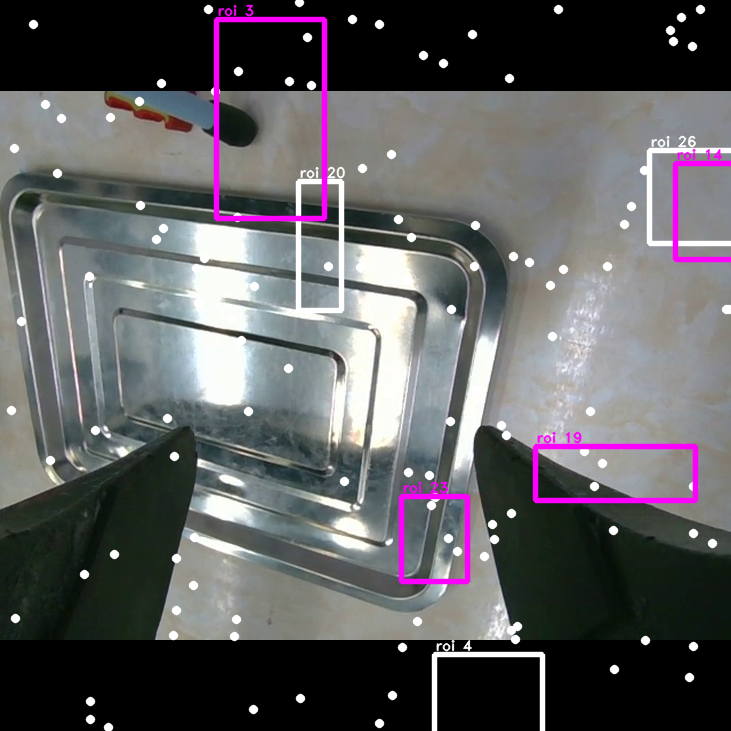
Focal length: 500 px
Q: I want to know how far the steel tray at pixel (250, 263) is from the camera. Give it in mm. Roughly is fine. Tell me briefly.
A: Estimated at 301 mm.
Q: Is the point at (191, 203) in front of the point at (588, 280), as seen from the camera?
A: no
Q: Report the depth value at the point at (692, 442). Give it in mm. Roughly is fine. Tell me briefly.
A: It's about 257 mm away.
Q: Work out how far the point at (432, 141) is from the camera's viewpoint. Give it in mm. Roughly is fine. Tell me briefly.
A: Somewhere near 250 mm.
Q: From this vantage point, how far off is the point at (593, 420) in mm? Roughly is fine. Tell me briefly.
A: Around 269 mm.
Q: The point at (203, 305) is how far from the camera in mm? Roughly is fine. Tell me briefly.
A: It's about 321 mm away.
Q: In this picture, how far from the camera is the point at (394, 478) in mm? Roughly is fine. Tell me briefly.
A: Estimated at 318 mm.
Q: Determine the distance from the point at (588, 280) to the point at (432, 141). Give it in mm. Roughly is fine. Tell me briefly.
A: Roughly 105 mm.
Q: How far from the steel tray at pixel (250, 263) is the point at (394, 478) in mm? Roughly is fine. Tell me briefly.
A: Close to 162 mm.
